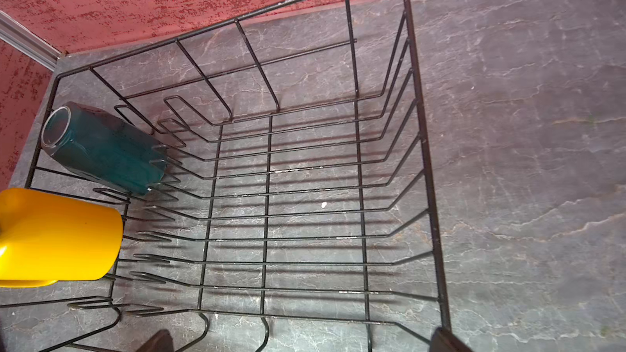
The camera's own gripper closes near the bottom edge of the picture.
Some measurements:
How far should I advance the hand so its fingertips are level with the teal mug located at [105, 146]? Reply in plain English.

Approx. 0.23 meters.

How far are you from the yellow mug located at [49, 236]? Measure from the fingertips. Reply in plain English.

0.28 meters from the fingertips.

Could you tell me the side and height adjustment to line the gripper up with the teal mug located at [105, 146]? Reply in plain English.

Just 0.22 meters left and 0.00 meters up.

